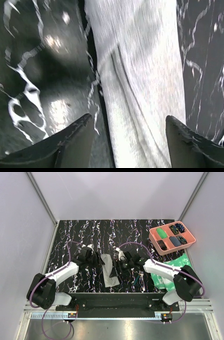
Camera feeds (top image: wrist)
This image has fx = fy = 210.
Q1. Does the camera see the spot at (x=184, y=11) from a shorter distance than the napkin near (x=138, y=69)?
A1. no

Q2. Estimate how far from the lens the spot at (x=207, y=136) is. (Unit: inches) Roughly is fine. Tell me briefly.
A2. From where the picture was taken, the spot at (x=207, y=136) is about 12 in away.

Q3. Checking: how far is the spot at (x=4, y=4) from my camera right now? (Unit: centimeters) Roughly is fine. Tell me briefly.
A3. The z-distance from the camera to the spot at (x=4, y=4) is 16 cm.

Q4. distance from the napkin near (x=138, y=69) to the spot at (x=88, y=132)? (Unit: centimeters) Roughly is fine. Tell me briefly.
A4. The distance separating the napkin near (x=138, y=69) and the spot at (x=88, y=132) is roughly 8 cm.

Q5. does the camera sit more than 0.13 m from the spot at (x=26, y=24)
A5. yes

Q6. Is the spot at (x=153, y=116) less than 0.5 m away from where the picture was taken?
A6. yes

